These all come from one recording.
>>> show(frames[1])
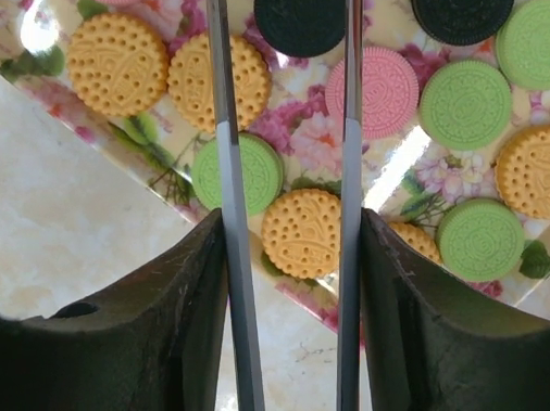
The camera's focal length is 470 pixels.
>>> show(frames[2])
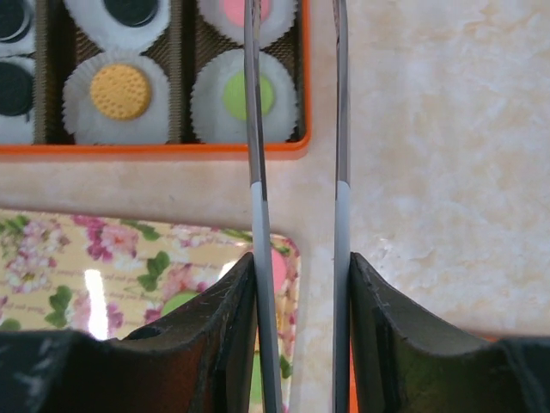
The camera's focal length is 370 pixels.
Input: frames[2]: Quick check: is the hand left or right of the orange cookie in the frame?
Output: Right
